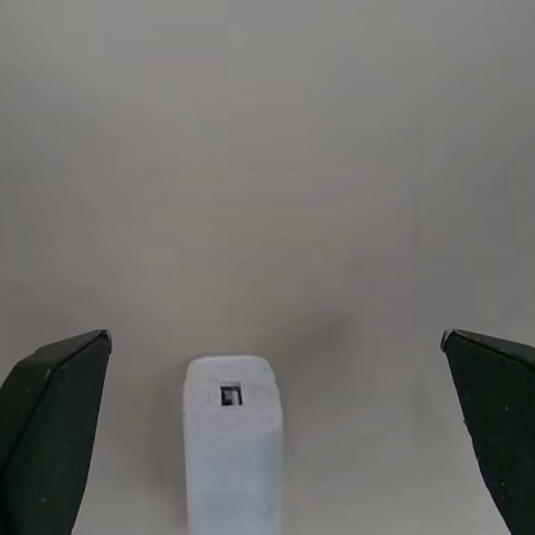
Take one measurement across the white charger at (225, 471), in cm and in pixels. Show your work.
Actual size ≈ 2.1 cm
Edge pixels: (186, 471), (281, 471)
Apparent size = 281 − 186 = 95 px
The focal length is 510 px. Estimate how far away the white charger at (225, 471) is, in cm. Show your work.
Distance from the camera = focal length × actual size / apparent size = 510 × 2.1 / 95 = 11.3 cm
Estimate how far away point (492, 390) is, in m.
0.086
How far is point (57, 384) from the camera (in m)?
0.074
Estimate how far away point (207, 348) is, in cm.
12.6
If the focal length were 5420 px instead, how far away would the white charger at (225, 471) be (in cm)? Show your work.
Distance from the camera = focal length × actual size / apparent size = 5420 × 2.1 / 95 = 119.8 cm
